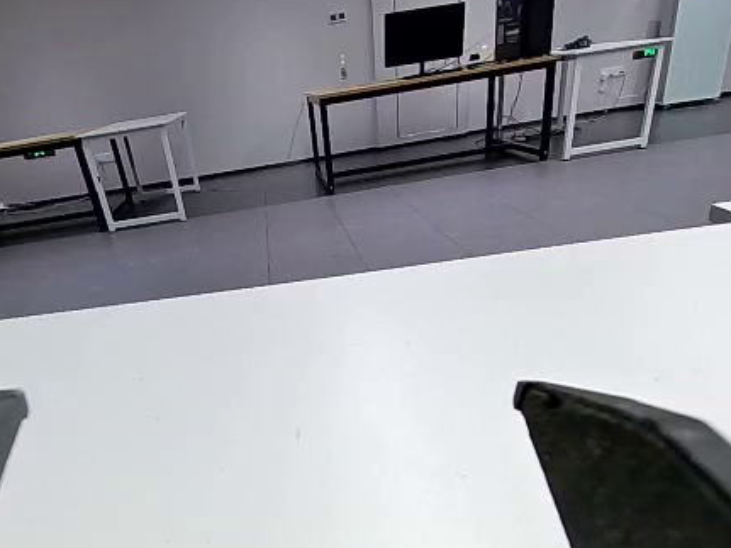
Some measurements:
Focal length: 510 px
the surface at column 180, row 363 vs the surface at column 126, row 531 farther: the surface at column 180, row 363
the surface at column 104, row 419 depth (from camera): 24 cm
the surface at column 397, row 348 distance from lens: 28 cm
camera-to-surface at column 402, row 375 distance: 26 cm
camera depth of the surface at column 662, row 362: 25 cm
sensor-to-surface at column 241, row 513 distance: 18 cm
